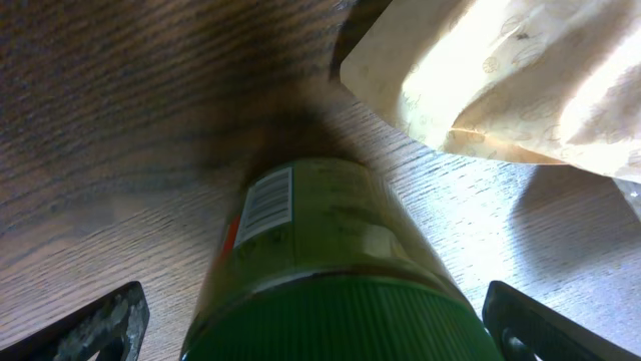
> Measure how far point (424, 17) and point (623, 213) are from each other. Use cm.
12.5 centimeters
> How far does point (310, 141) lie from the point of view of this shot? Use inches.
4.3 inches
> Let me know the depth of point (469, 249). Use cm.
13.4 centimeters
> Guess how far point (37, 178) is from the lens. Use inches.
4.2 inches
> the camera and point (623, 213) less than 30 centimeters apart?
yes
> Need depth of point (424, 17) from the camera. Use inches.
3.2 inches
